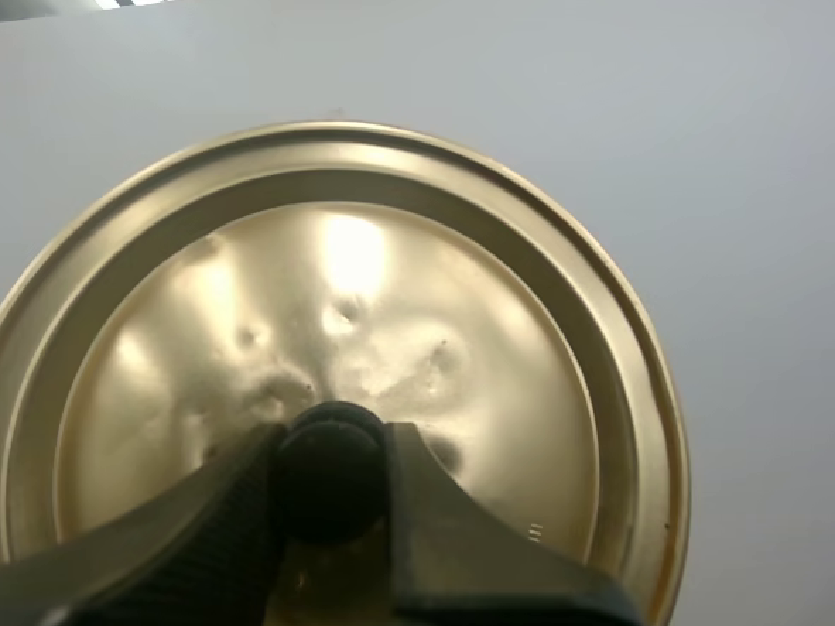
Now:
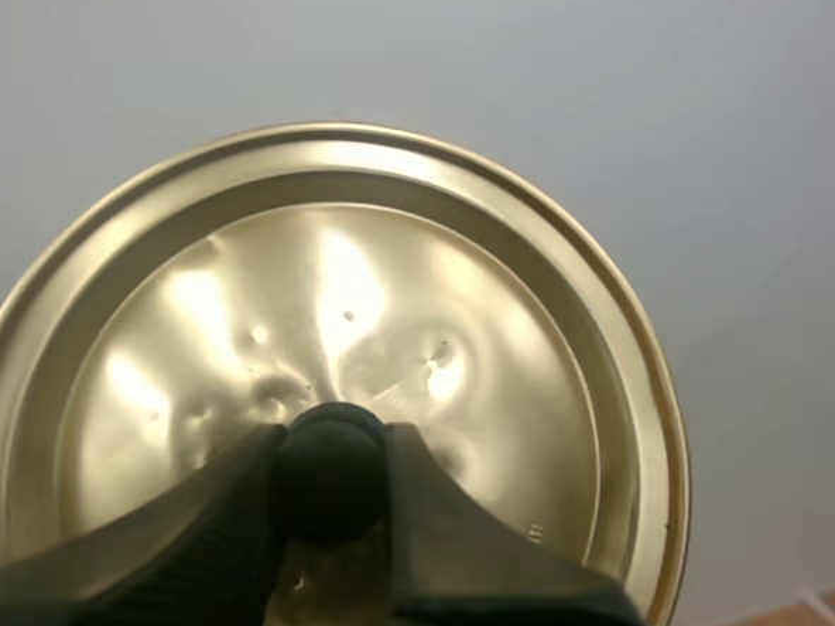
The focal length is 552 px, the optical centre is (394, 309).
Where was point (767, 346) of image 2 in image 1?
out of view
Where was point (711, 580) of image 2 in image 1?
out of view
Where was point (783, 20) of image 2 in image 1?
out of view
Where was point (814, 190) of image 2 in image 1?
out of view
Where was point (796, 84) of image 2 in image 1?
out of view
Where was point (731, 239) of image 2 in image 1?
out of view
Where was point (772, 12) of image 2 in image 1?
out of view
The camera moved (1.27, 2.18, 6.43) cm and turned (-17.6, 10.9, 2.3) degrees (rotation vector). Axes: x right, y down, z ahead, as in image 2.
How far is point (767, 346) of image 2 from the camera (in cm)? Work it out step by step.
Match in image 1: out of view, so can't triangulate
Depth by eye ≈ 43.3 cm
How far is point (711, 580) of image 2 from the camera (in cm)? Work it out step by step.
Match in image 1: out of view, so can't triangulate
Depth by eye ≈ 52.6 cm
